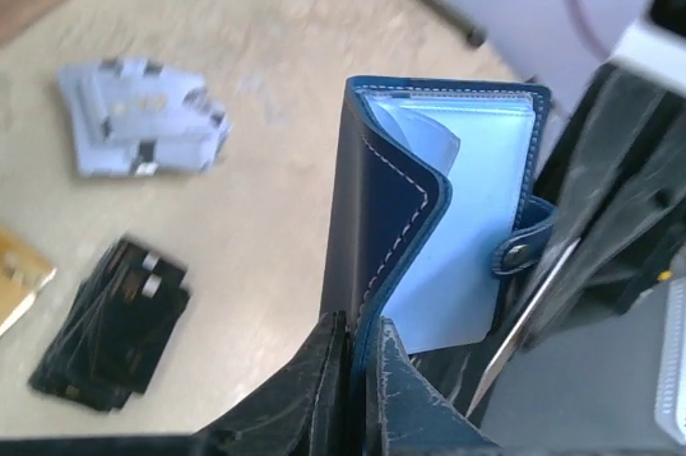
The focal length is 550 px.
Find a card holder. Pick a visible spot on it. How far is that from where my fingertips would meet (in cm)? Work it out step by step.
Where the fingertips would meet: at (358, 324), depth: about 14.8 cm
Card holder: at (434, 204), depth: about 11.3 cm
Forward = object depth - fingertip depth = 11.3 - 14.8 = -3.5 cm
Right of the fingertips: about 1.7 cm
Down from the fingertips: about -3.0 cm
Distance = sqrt(forward^2 + right^2 + down^2) = sqrt((-3.5)^2 + 1.7^2 + (-3.0)^2) = 4.9 cm
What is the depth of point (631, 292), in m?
0.250
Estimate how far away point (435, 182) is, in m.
0.113
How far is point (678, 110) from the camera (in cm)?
22.0
